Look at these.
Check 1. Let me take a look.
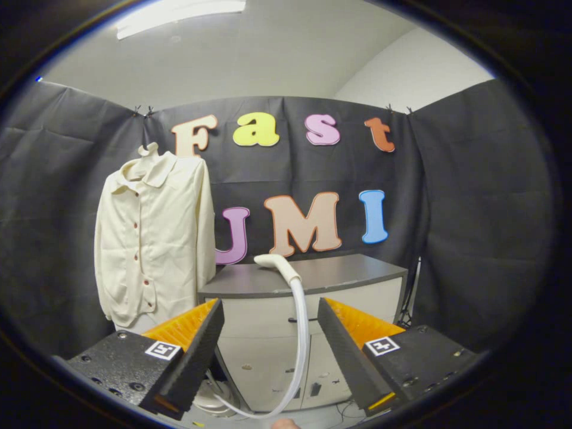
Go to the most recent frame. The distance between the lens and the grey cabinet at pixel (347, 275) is 46.1 centimetres.
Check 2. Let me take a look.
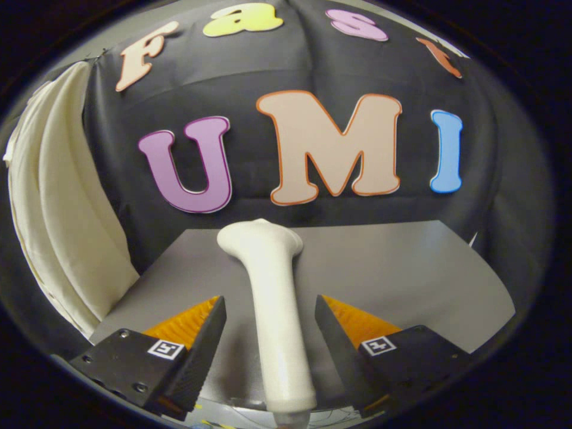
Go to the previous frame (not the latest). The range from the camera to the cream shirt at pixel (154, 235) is 42.0 centimetres.
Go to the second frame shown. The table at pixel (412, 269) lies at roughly 24.5 centimetres from the camera.
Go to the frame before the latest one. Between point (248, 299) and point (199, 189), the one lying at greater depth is point (199, 189).
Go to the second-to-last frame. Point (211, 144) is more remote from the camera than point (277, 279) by 37.6 centimetres.
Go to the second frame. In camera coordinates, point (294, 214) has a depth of 51.8 centimetres.
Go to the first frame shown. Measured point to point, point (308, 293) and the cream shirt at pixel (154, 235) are 42.4 centimetres apart.
